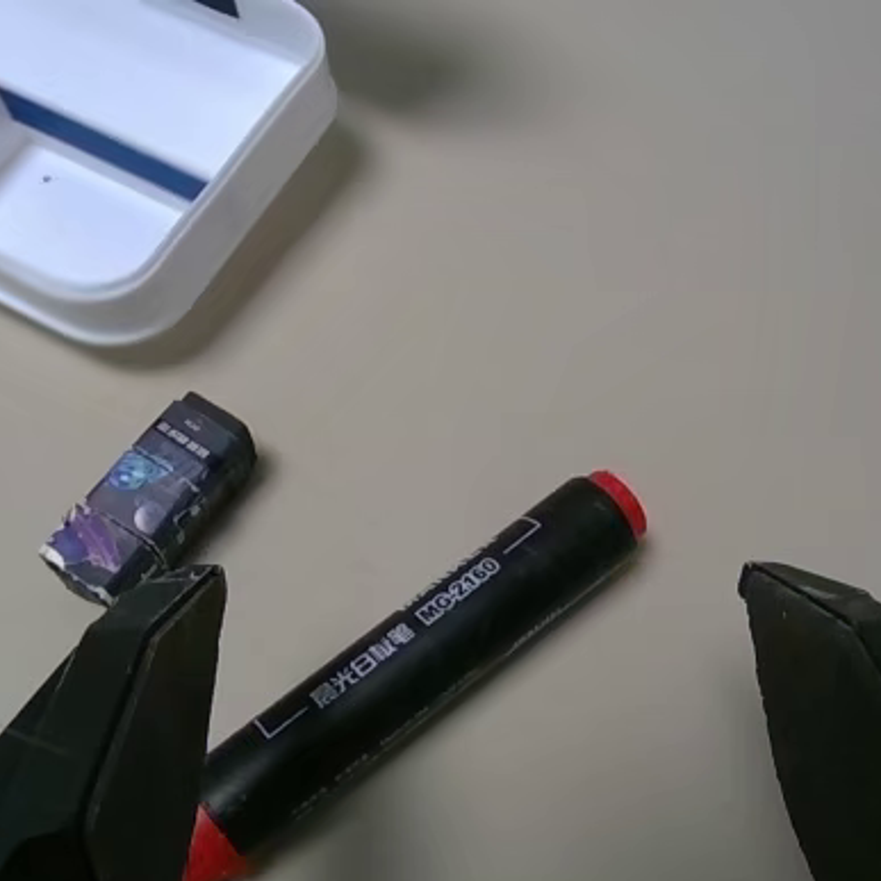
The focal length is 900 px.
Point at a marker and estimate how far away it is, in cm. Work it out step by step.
Pixel: (431, 649)
Edge pixels: (357, 642), (423, 723)
Apparent span = sqrt((423 - 357)^2 + (723 - 642)^2) = 104 px
Actual span: about 1.8 cm
Distance = focal length * actual span / apparent span = 900 * 1.8 / 104 = 15.6 cm
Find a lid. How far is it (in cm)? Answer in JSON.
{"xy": [76, 158], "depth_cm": 20.9}
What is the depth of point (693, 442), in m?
0.180
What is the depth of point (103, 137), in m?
0.206
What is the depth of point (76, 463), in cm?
17.9
